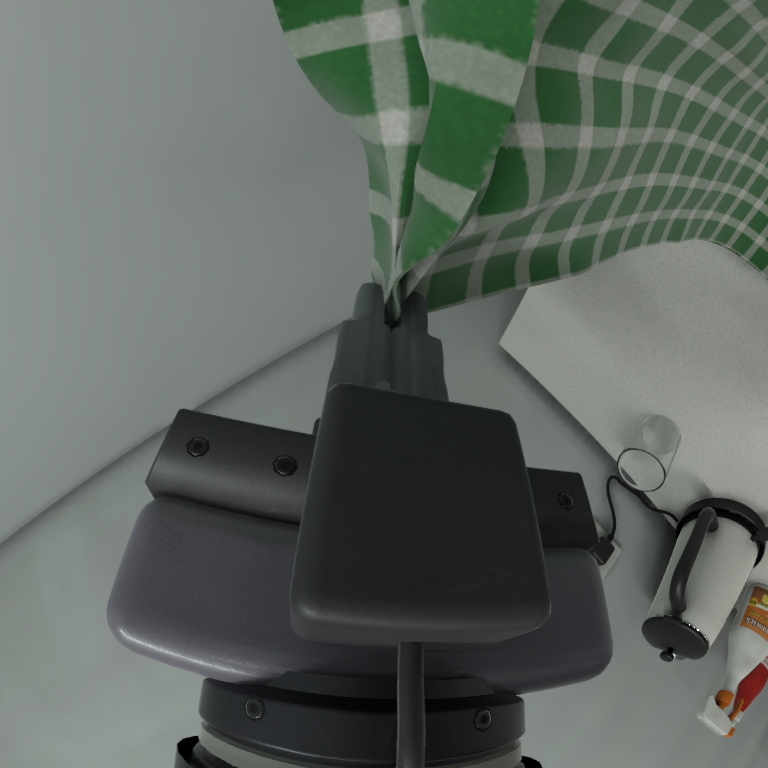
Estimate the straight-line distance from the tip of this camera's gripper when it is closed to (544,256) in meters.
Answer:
0.104

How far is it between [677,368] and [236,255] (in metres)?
0.603

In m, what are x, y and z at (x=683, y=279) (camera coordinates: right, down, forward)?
(0.364, -0.127, 0.344)

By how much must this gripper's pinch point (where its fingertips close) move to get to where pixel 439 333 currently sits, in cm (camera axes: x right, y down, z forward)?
(10.6, -6.9, 56.3)

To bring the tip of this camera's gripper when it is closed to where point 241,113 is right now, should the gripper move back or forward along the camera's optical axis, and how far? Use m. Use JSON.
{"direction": "forward", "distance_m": 0.135}

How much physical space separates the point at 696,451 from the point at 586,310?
28.1cm

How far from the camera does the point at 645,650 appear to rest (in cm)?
41.7

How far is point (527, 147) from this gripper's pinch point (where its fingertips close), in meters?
0.088

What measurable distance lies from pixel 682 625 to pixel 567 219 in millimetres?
518

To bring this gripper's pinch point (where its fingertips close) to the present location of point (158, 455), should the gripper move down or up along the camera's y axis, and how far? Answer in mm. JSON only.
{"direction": "down", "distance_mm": 42}

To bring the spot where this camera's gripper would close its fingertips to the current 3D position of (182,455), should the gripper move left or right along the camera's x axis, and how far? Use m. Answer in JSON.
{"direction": "left", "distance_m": 0.039}

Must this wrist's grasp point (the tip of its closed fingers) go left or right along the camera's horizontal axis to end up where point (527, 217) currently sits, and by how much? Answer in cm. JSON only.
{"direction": "right", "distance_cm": 6.4}

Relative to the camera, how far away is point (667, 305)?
0.380m

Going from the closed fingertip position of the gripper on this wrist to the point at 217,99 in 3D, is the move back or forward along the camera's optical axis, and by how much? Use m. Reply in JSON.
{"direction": "forward", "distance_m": 0.106}

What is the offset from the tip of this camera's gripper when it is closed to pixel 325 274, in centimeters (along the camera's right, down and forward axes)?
(-9.4, -14.4, 41.9)

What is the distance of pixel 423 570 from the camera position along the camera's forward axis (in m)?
0.038

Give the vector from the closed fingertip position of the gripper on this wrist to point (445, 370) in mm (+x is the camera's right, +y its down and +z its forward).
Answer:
(110, 4, 518)

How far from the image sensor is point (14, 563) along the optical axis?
1.223 feet

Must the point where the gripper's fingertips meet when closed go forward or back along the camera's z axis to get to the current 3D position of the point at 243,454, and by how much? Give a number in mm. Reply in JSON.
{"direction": "back", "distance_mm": 88}

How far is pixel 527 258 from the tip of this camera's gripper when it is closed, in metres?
0.090
